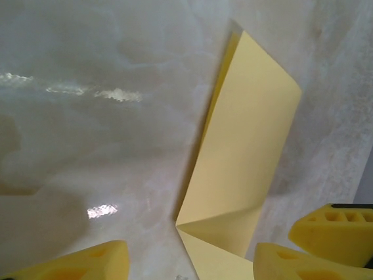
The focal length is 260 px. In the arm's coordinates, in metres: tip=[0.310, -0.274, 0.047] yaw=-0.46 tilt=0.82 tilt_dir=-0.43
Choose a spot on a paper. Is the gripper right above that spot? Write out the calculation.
Paper: at (246, 152)
Spot straight below the gripper: (137, 216)
Error right in the image: about 0.081 m
Error up in the image: about 0.007 m
Image right, in the arm's axes = (cos(yaw), sin(yaw)) = (cos(-0.46), sin(-0.46)) = (0.896, -0.444)
Image up, in the arm's axes = (-sin(yaw), cos(yaw)) = (0.444, 0.896)
Move = error right * image right + error up * image up = 0.081 * (0.896, -0.444) + 0.007 * (0.444, 0.896) = (0.076, -0.030) m
New position = tip + move = (0.310, -0.274) + (0.076, -0.030) = (0.386, -0.304) m
Length of the move = sqrt(0.076^2 + (-0.030)^2) = 0.082 m
Lined up (within 0.02 m)? 0.082 >= 0.02, so no
